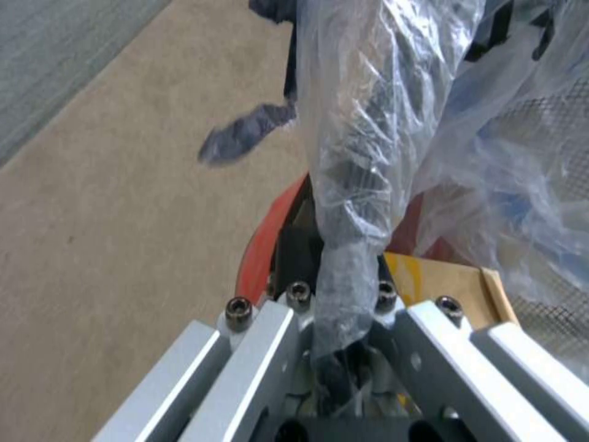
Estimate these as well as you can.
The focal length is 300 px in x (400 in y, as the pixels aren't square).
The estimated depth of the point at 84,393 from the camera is 40.2 cm.
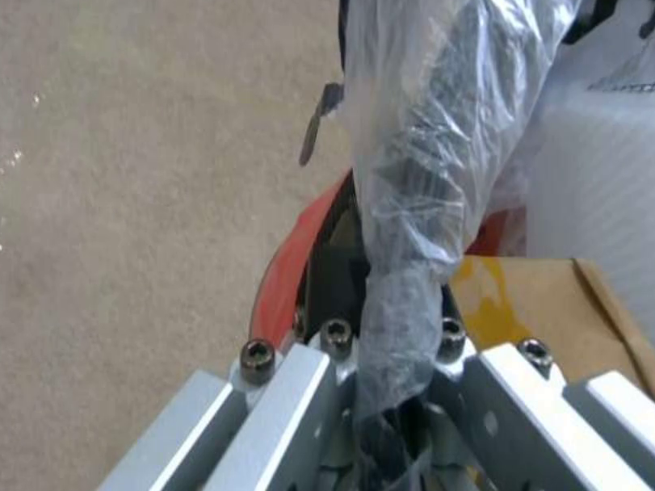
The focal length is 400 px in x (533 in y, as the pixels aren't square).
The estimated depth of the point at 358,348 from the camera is 9.7 cm.
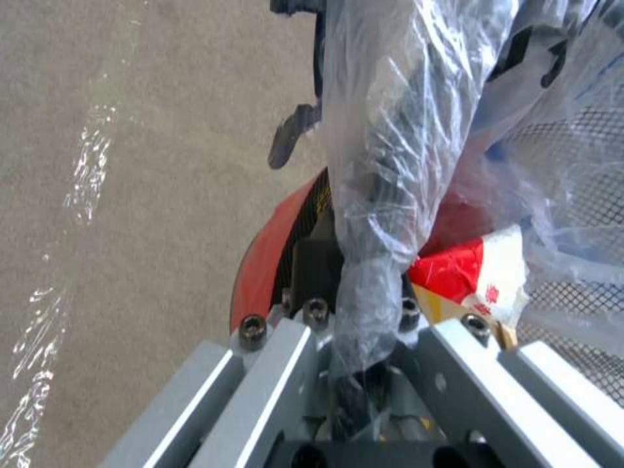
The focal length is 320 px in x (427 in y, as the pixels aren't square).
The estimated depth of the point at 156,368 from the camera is 42.4 cm.
